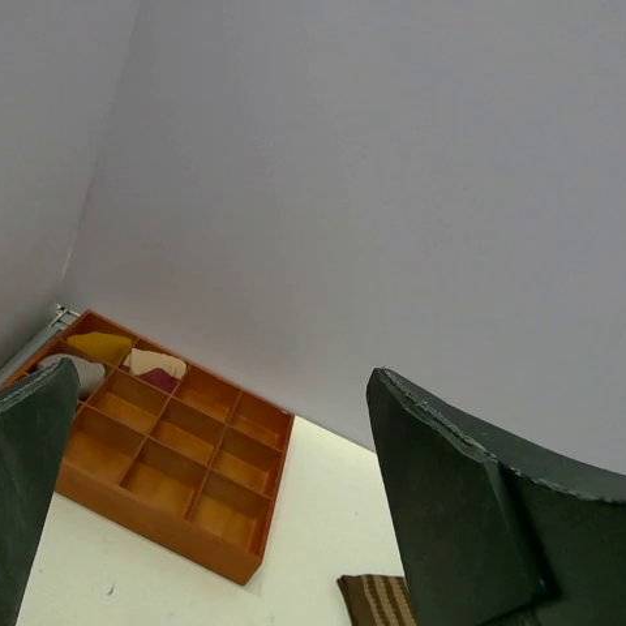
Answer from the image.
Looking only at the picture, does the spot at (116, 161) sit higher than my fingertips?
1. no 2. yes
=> 2. yes
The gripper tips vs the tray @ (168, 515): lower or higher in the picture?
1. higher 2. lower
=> 1. higher
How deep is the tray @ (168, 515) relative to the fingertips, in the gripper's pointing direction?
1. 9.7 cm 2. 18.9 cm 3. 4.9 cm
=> 1. 9.7 cm
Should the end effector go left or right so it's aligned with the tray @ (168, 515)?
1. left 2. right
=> 1. left
